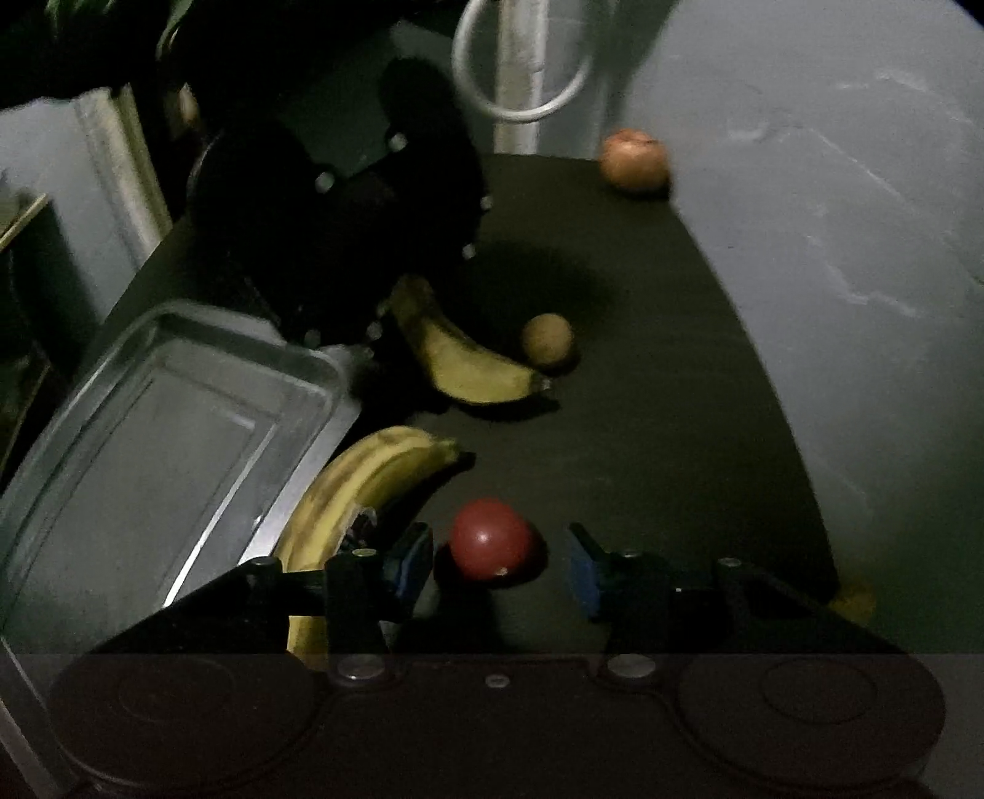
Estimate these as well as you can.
[request] With the gripper fingers opening to 6 centimetres, is the red fruit at (493, 542) too wide to fit between them?
[reply] nope
[request] Image-space vertical direction of the banana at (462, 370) relative to the red fruit at (493, 542): up or down?
[reply] up
